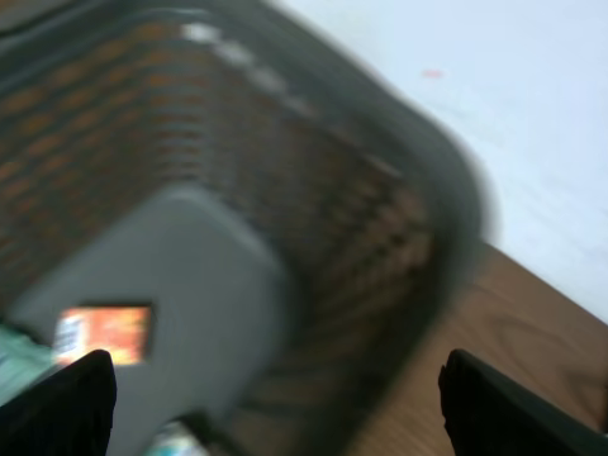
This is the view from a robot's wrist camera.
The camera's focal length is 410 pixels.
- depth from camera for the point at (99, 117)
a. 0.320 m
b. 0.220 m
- a. 0.320 m
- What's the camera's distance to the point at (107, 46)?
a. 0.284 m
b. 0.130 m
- a. 0.284 m
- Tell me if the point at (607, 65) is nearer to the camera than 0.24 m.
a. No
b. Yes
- a. No
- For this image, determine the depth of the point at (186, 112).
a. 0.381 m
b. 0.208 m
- a. 0.381 m
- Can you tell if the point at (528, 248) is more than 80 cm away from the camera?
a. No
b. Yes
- a. No
